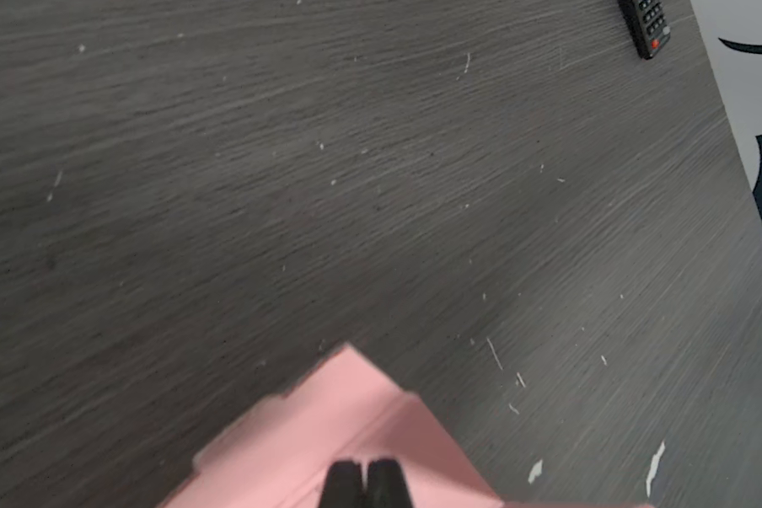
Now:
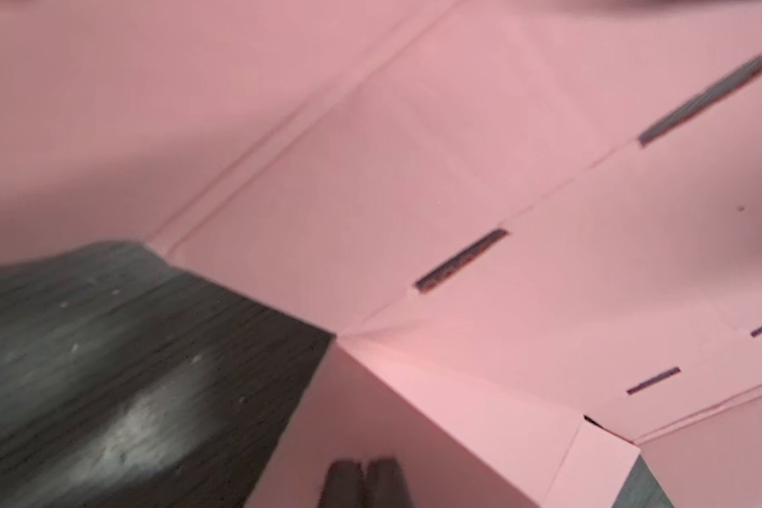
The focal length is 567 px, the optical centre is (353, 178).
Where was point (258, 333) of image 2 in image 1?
out of view
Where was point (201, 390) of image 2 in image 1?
out of view
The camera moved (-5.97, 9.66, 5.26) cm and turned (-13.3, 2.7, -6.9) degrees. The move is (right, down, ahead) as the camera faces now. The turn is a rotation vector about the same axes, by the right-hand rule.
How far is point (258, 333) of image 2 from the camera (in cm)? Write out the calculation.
Match in image 1: out of view, so can't triangulate
Estimated depth ≈ 12.9 cm
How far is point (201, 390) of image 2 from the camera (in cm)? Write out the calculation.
Match in image 1: out of view, so can't triangulate
Estimated depth ≈ 12.0 cm
